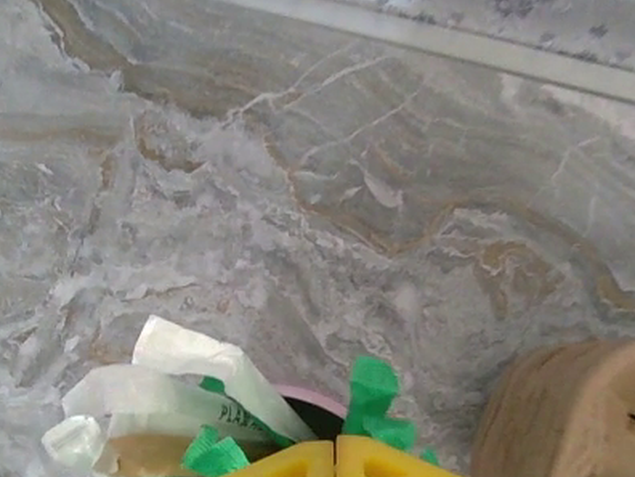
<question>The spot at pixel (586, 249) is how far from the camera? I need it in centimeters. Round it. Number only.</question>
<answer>39</answer>
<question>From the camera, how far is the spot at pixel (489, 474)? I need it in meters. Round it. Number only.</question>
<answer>0.29</answer>
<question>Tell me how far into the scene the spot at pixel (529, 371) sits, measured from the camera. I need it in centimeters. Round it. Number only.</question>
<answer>30</answer>
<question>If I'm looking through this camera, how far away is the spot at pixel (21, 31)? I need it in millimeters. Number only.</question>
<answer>425</answer>
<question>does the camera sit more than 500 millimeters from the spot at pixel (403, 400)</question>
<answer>No</answer>
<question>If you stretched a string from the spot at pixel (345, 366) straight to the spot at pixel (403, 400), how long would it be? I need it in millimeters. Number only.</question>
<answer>39</answer>
